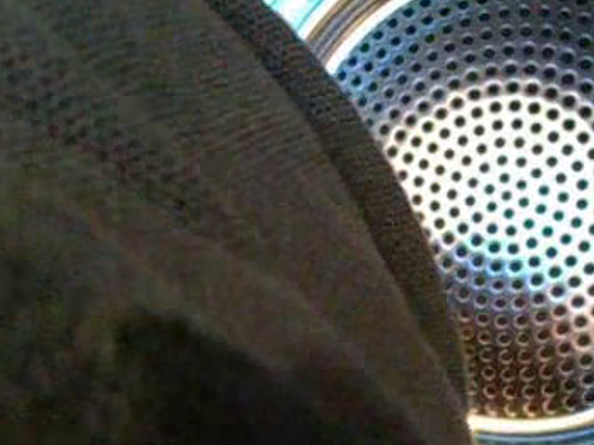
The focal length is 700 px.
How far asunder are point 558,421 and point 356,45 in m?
0.294

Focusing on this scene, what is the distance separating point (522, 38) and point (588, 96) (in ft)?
0.188

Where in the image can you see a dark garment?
(55, 255)

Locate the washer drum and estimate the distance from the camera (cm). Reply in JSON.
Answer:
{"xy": [567, 183], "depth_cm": 45.4}

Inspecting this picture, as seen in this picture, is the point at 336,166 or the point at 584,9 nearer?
the point at 336,166

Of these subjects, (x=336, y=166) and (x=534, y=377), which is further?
(x=534, y=377)

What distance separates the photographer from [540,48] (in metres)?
0.461

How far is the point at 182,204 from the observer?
70 mm

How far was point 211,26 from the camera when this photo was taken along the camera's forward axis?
87 millimetres

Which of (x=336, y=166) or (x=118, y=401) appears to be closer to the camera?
(x=118, y=401)

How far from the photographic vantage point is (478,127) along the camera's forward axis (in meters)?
0.471

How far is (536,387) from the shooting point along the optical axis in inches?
17.95

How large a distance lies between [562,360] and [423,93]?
0.671 ft

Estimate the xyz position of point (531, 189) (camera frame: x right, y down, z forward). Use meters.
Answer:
(0.157, -0.022, 0.463)

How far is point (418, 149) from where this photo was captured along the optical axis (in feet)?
1.615

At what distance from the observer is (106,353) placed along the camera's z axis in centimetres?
5.8

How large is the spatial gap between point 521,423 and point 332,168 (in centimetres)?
41.7

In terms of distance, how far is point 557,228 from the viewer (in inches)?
17.93

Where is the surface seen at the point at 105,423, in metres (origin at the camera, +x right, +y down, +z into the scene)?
(-0.016, 0.017, 0.057)
